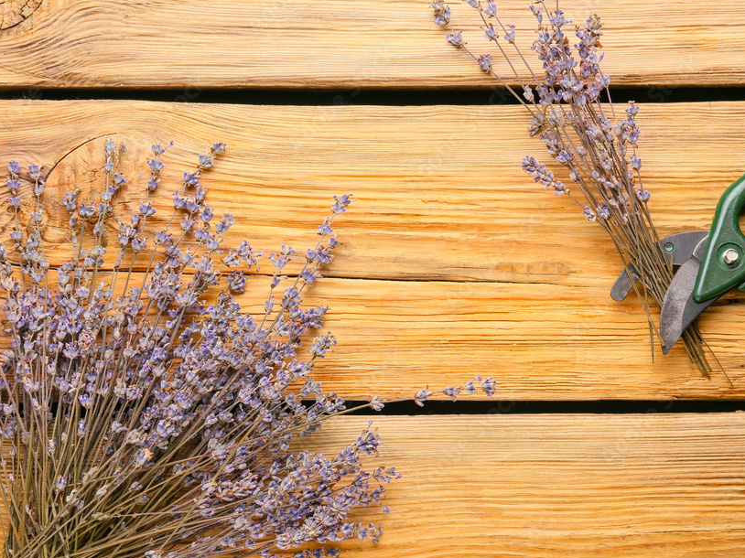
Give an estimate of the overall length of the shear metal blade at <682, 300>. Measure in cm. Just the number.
6.3
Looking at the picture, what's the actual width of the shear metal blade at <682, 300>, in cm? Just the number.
2.2
